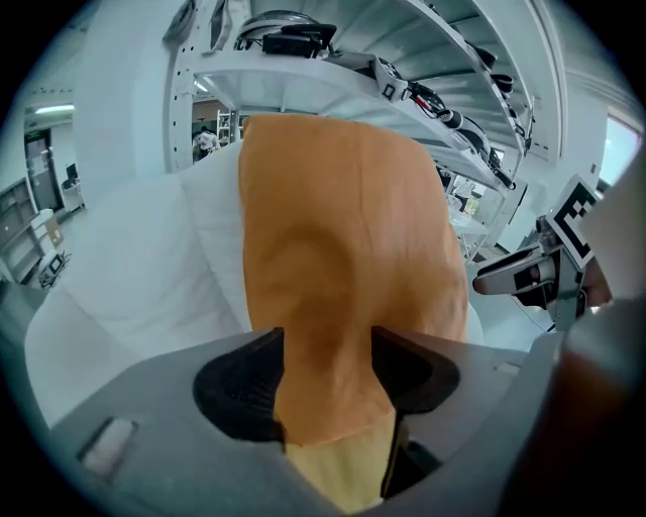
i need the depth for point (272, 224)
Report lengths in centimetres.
The depth is 14.9 centimetres.

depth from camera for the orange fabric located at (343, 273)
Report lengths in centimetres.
14.4 centimetres or so.

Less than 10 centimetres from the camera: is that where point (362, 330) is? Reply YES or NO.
NO

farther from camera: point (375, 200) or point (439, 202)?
Point (439, 202) is deeper.

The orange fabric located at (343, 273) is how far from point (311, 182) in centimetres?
Somewhere around 10.1 centimetres.

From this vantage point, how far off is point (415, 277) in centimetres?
Looks like 16.3 centimetres.

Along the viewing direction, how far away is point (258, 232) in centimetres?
Somewhere near 15.2 centimetres.

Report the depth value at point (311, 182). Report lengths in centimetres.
It's 15.4 centimetres away.

